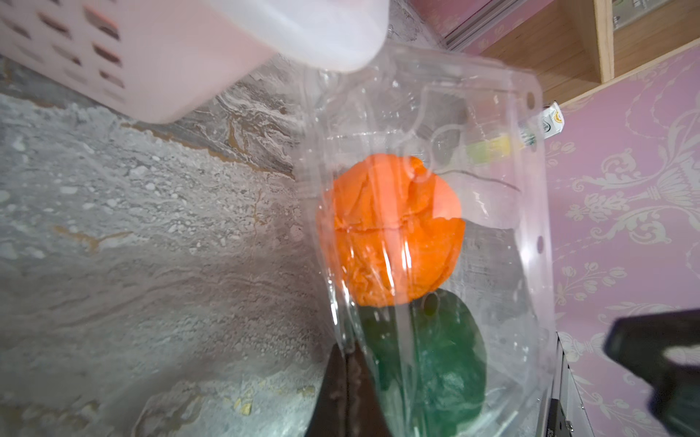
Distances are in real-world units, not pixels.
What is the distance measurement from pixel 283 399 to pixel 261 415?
12mm

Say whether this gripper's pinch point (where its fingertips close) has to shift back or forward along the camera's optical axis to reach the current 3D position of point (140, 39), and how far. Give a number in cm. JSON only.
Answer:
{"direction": "back", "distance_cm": 3.0}

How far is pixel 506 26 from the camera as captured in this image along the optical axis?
579 millimetres

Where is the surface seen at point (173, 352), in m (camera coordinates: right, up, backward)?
(-0.070, -0.052, -0.099)

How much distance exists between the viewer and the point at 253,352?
0.120 m

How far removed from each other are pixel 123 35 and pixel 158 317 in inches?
3.62

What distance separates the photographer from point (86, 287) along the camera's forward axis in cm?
8.8

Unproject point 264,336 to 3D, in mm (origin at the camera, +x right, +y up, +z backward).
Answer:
(-42, -58, -125)

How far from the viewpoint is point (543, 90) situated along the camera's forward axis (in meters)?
0.451

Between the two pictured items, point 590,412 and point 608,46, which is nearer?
point 608,46

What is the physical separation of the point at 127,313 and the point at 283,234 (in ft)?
0.249

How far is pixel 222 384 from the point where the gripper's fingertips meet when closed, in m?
0.060

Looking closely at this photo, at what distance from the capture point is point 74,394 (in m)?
0.080

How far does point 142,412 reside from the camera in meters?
0.089

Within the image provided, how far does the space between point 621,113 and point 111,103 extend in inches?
30.01

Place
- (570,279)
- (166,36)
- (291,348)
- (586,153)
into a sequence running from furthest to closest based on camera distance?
(570,279) → (586,153) → (291,348) → (166,36)

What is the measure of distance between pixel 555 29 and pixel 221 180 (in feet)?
2.076

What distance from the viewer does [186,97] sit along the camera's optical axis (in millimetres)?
89

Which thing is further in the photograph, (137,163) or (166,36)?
(137,163)

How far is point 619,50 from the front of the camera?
15.02 inches

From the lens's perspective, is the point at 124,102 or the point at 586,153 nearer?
the point at 124,102

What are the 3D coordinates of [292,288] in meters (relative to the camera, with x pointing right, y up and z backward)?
(-0.032, -0.041, -0.143)

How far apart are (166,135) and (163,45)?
0.218 ft

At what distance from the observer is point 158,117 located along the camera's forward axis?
0.107m

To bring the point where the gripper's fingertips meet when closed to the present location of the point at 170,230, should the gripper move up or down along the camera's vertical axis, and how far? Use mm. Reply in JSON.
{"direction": "up", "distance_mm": 44}

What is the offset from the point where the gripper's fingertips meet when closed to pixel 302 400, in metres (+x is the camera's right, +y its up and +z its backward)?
(-0.024, -0.041, -0.034)

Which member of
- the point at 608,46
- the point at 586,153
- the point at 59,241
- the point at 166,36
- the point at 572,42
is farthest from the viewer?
the point at 586,153
